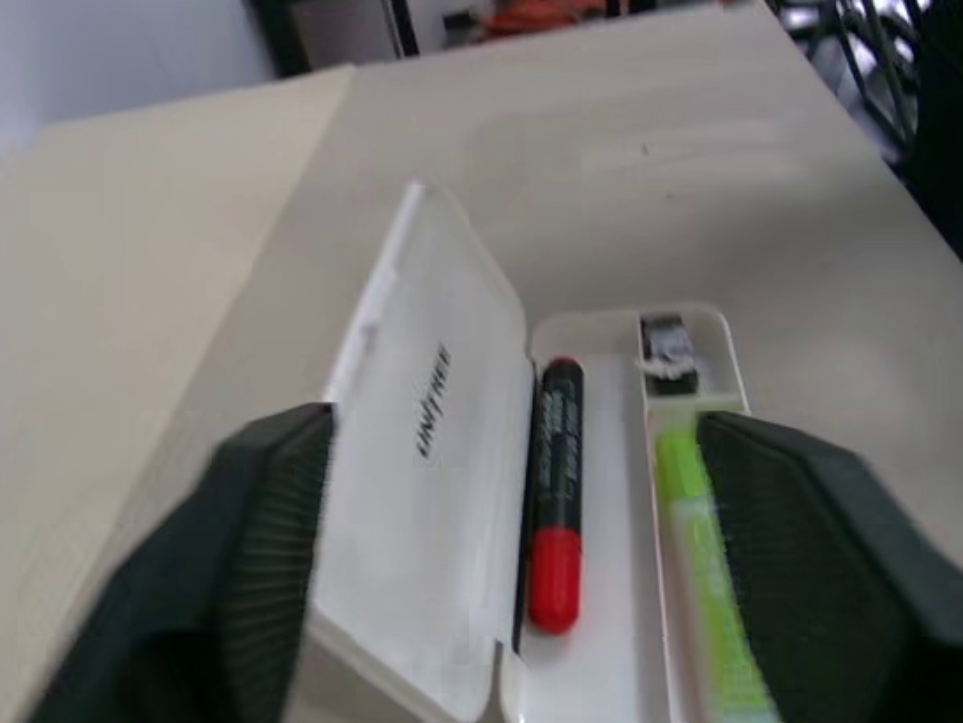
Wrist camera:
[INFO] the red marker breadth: 0.02m
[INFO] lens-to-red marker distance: 0.25m
